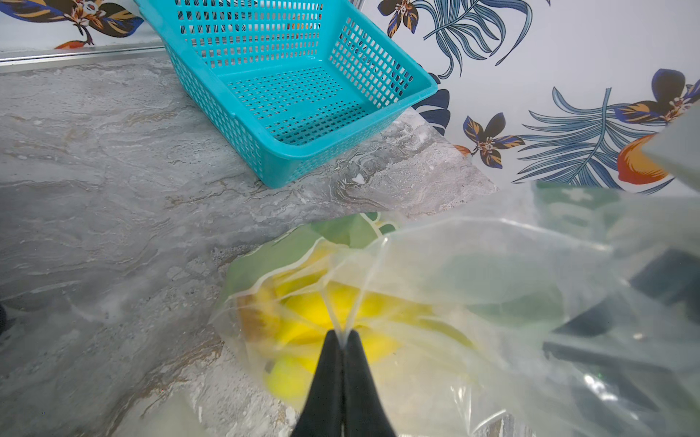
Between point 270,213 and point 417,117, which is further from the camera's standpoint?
point 417,117

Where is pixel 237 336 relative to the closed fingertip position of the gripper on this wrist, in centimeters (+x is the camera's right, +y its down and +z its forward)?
(-8.8, 4.9, 10.4)

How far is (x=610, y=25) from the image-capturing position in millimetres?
395

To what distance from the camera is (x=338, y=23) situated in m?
0.464

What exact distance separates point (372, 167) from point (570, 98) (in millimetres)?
407

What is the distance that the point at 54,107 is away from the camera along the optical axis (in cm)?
24.7

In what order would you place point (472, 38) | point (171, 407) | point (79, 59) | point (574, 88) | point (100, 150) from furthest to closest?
point (472, 38)
point (574, 88)
point (79, 59)
point (100, 150)
point (171, 407)

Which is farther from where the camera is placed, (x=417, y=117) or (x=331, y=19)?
(x=417, y=117)

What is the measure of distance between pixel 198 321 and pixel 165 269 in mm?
52

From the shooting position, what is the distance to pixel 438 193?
0.441m

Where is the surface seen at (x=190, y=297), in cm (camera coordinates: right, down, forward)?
(-13.4, 7.4, 21.2)

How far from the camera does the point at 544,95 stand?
482 mm

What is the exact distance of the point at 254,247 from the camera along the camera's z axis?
0.841 feet

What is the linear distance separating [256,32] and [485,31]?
446 millimetres

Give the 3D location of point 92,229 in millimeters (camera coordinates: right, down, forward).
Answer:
(-215, 18, 208)

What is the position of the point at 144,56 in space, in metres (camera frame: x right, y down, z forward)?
(-0.269, -0.189, 0.327)

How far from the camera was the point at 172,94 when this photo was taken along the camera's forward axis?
0.314m

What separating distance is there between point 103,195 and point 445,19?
2.128 ft

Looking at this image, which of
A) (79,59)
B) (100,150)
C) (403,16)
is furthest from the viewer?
(403,16)

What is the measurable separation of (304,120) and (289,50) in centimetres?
14.3

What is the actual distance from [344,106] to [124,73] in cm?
31.4

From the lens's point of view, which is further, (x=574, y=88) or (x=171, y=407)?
(x=574, y=88)

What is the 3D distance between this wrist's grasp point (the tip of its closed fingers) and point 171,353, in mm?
172

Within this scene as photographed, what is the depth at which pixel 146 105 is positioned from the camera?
290 mm

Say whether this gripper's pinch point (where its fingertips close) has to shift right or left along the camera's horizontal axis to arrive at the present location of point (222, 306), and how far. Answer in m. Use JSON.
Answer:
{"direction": "left", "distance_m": 0.105}

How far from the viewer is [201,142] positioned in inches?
11.65

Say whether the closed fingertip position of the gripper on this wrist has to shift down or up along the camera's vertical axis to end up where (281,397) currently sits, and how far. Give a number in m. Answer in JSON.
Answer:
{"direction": "down", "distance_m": 0.086}
